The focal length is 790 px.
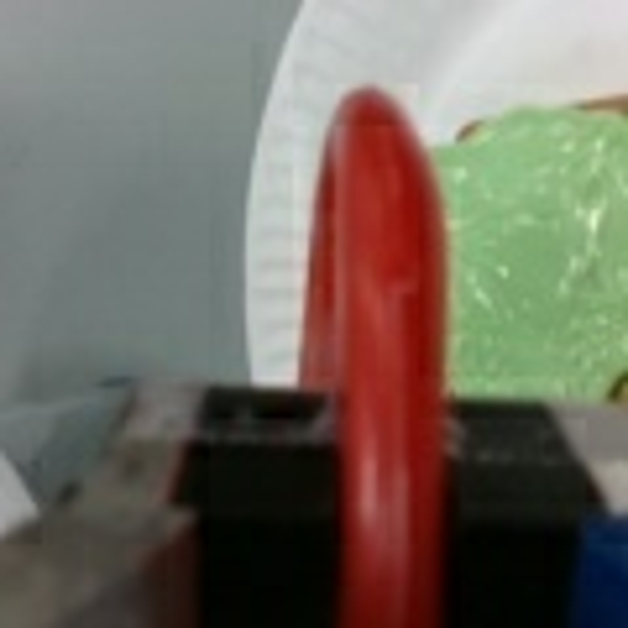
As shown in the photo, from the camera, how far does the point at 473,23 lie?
0.633 ft

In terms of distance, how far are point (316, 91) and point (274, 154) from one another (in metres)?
0.021

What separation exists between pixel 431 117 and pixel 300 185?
4.0 cm

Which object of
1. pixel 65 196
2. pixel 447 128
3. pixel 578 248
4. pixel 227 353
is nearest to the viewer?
pixel 578 248

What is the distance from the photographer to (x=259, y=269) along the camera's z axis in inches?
8.93

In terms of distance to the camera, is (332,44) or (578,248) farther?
(332,44)

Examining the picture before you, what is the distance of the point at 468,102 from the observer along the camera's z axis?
0.198 meters

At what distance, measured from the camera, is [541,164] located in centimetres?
16.5

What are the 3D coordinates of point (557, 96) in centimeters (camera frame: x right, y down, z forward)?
(4.9, -5.5, 18.1)

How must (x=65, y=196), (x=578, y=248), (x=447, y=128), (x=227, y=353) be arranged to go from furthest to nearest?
(x=65, y=196) → (x=227, y=353) → (x=447, y=128) → (x=578, y=248)

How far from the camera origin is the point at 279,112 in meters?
0.218

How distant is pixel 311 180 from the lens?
0.714ft

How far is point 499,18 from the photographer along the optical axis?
0.189m

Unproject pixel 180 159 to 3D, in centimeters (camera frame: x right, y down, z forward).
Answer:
(-5.8, -6.5, 28.8)

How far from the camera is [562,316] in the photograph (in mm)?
162

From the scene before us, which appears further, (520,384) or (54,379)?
(54,379)

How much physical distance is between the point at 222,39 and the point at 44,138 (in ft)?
0.389

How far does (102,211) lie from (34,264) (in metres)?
0.056

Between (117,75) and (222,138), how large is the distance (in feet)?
0.235

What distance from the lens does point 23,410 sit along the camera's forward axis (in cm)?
27.3

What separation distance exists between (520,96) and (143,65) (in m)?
0.171

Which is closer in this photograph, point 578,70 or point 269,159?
point 578,70

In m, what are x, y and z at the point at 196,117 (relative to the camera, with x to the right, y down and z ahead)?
(-0.051, -0.079, 0.282)
